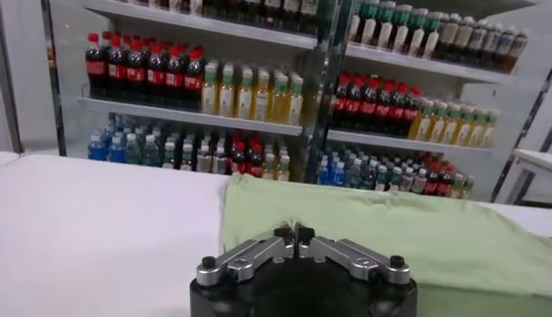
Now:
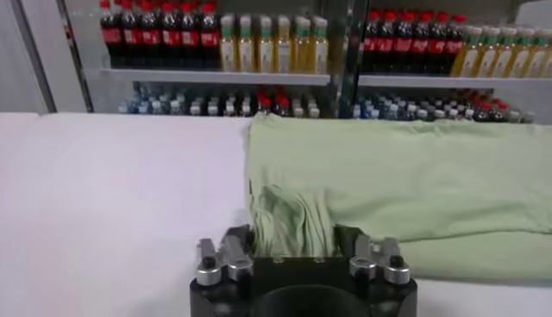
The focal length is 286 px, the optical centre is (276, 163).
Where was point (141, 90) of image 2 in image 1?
[117, 118]
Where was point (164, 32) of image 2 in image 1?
[149, 71]
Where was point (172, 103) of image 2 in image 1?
[148, 137]
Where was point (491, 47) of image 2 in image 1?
[440, 118]
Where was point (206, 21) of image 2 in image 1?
[191, 65]
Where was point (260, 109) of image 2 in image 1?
[234, 153]
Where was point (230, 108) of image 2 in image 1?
[205, 148]
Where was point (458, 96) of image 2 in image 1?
[414, 155]
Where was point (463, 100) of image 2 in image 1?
[418, 159]
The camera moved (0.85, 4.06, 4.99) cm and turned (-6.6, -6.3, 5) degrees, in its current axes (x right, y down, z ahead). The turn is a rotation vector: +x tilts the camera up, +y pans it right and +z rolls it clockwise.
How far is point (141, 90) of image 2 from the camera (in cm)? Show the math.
In image 1: (117, 118)
Lens distortion: small
Corrected for the turn = (117, 118) rotated by (6.6, 6.3, -5) degrees = (149, 99)
Parallax in y = 99 - 90 = 9 px, too small to triangulate
Depth by eye ≈ 134.8 cm
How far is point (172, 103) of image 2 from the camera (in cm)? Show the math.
In image 1: (148, 137)
Lens distortion: small
Corrected for the turn = (148, 137) rotated by (6.6, 6.3, -5) degrees = (179, 115)
Parallax in y = 115 - 103 = 12 px
Pixels from centre = 115 - 163 = -48 px
Depth = (focal length · move down - pixels from centre · move ahead) / parallax = (286 · 4.06 - (-48) · 4.99) / 12 = (1161.16 - (-239.52)) / 12 = 1400.68 / 12 = 116.7 cm
